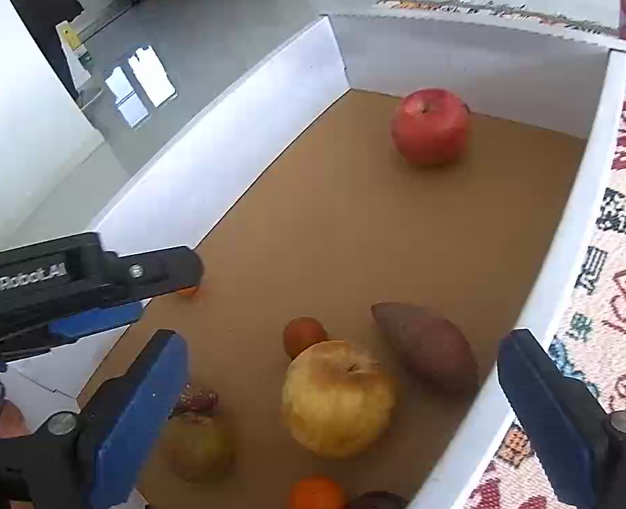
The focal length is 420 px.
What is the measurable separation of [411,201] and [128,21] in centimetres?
440.2

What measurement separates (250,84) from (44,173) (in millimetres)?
1826

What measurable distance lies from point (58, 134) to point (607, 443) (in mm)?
2122

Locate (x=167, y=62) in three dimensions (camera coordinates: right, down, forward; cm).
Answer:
(-93.4, -118.1, 235.3)

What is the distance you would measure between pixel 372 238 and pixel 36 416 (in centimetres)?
29.8

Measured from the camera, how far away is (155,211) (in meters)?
0.338

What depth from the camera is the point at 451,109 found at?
11.77 inches

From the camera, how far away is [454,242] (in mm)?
287

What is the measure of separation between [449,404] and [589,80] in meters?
0.262

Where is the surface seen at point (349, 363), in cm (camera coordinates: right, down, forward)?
(1.8, 5.6, 21.1)

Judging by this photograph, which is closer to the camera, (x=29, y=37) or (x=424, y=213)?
(x=424, y=213)

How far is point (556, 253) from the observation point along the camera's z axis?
0.154 metres

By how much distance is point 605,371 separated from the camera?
20.0 centimetres

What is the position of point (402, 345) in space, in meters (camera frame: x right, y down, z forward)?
(0.048, 0.050, 0.225)

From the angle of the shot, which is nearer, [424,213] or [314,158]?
[424,213]

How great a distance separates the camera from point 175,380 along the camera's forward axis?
9.8 cm

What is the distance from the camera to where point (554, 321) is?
13.9 centimetres

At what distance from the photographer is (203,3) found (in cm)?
297.7

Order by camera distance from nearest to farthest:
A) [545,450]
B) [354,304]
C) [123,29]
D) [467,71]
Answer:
[545,450]
[354,304]
[467,71]
[123,29]

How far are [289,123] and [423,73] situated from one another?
0.145 m

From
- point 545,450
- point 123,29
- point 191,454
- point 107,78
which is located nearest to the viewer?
point 545,450

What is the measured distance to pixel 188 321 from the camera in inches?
12.81

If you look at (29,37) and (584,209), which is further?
(29,37)
